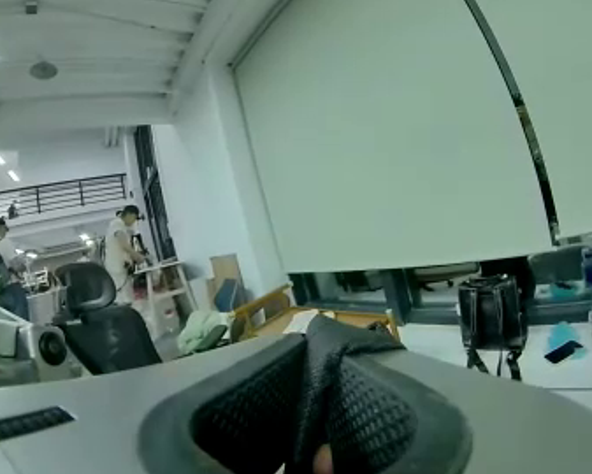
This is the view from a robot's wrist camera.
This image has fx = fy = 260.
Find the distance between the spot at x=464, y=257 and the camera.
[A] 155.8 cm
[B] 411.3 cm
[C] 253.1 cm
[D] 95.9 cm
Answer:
[D]
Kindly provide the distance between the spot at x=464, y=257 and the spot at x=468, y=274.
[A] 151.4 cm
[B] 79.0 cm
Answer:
[B]
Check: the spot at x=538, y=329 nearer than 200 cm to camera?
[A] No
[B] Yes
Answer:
[B]
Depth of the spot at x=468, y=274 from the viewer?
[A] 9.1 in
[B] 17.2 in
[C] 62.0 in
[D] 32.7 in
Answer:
[C]
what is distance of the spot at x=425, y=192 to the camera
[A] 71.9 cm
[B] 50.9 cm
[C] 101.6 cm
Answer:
[C]
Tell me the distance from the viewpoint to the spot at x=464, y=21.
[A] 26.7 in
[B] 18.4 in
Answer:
[A]
